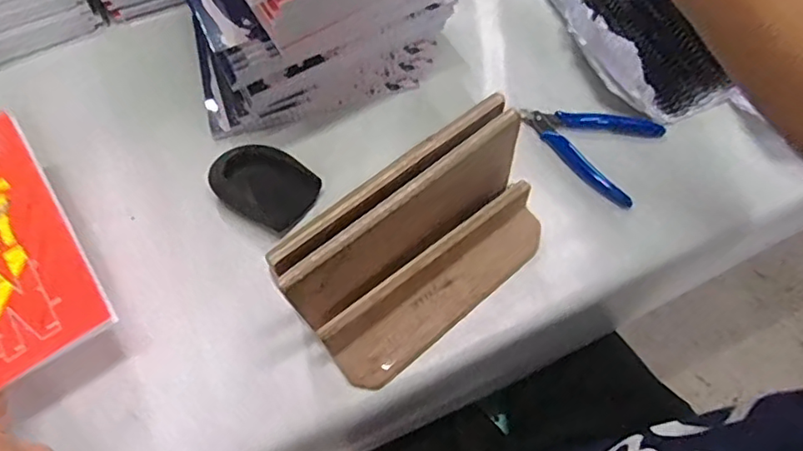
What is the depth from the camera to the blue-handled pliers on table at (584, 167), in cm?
51.9
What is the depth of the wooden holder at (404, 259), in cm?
42.4
